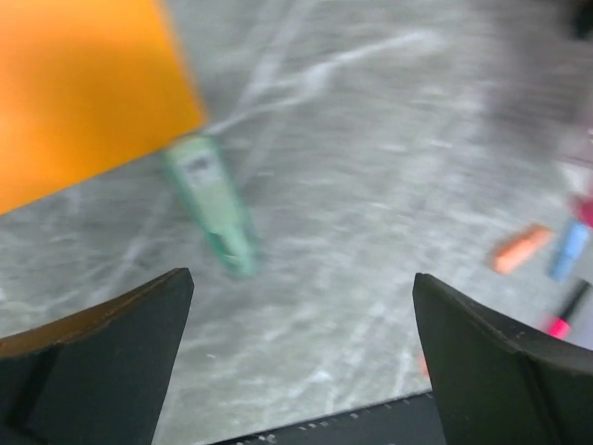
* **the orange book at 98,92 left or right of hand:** Left.
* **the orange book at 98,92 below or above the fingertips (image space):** Above.
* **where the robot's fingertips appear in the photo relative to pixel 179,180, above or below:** Below.
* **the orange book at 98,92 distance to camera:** 15.7 cm.
